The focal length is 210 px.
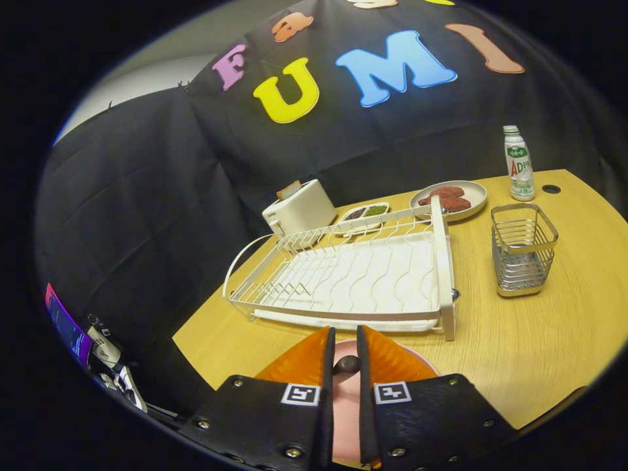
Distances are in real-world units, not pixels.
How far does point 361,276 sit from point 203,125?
1.156 metres

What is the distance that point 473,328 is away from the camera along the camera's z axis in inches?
6.29

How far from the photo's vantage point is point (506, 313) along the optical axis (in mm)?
146

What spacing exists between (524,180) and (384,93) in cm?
50.5

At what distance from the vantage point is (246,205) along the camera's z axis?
111.1 cm

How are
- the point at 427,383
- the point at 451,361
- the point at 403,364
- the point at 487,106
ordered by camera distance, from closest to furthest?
1. the point at 427,383
2. the point at 403,364
3. the point at 451,361
4. the point at 487,106

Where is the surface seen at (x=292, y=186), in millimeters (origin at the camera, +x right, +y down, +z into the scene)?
(-71, -178, 669)

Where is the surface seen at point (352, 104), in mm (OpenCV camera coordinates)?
(109, -507, 587)

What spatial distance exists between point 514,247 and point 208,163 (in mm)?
1195

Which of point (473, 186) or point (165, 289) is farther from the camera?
point (165, 289)

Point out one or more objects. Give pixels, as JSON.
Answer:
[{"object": "dark spoon handle", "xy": [347, 364]}, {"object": "pink plate", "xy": [347, 392]}]

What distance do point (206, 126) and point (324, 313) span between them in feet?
3.870

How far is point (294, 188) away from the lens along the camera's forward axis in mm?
667

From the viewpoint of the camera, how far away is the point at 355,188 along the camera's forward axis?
771 mm

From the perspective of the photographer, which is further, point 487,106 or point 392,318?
point 487,106

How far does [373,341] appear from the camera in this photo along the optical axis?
10.8 centimetres

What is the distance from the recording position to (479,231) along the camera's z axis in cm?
30.5

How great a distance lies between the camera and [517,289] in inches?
5.85
